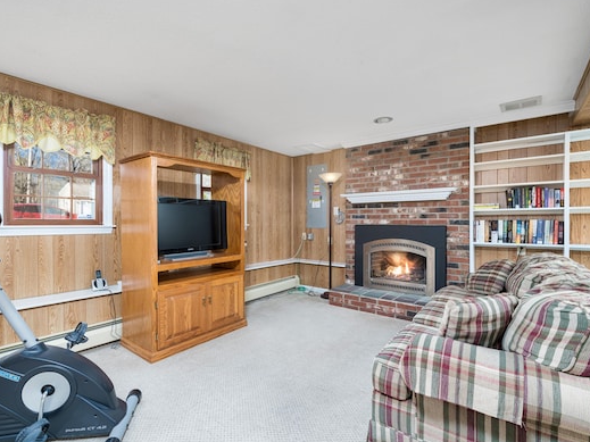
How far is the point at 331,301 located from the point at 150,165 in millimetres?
2914

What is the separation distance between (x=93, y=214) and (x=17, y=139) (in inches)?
33.2

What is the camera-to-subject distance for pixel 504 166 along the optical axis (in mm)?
3616

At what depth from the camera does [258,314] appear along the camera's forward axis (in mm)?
3898

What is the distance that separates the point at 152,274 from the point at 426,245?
327 centimetres

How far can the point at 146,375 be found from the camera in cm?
235

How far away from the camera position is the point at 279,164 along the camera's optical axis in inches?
203

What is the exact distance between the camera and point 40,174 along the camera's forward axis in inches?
103

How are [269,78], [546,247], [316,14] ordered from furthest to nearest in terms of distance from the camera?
[546,247] → [269,78] → [316,14]

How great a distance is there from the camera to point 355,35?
1941 mm

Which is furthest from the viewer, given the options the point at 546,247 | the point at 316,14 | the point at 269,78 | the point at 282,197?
the point at 282,197

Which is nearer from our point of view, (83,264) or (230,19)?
(230,19)

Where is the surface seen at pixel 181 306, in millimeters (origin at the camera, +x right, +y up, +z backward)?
(-1060, -792, -2819)

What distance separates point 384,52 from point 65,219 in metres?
3.02

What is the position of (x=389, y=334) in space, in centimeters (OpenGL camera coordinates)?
(98, -119, -324)

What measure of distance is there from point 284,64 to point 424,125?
2.26m

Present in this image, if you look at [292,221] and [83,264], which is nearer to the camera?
[83,264]

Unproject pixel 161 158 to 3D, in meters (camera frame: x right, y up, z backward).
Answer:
(-1.18, 0.55, -2.67)

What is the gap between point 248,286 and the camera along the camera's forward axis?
14.8 feet

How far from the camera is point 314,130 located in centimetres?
393

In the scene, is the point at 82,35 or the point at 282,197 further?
the point at 282,197

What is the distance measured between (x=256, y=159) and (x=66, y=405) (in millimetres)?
3699

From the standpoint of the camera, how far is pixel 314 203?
518cm
